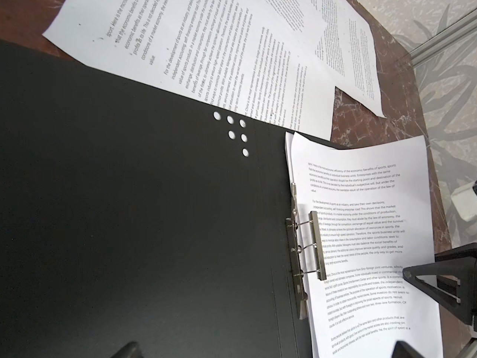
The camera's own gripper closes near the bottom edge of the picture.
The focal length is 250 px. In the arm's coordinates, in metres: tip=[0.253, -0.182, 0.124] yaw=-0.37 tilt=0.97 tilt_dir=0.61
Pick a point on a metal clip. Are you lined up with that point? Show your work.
Metal clip: at (312, 246)
Spot straight below the gripper: (164, 327)
Error right in the image ~ 0.138 m
Error up in the image ~ 0.065 m
Image right, in the arm's axes = (cos(yaw), sin(yaw)) = (cos(-0.37), sin(-0.37)) = (0.932, -0.362)
Image up, in the arm's axes = (-sin(yaw), cos(yaw)) = (0.362, 0.932)
Move = error right * image right + error up * image up = 0.138 * (0.932, -0.362) + 0.065 * (0.362, 0.932) = (0.152, 0.011) m
Goal = tip + move = (0.253, -0.182) + (0.152, 0.011) = (0.405, -0.171) m
Length of the move = sqrt(0.152**2 + 0.011**2) = 0.152 m
Lined up (within 0.02 m)? 0.152 >= 0.02, so no
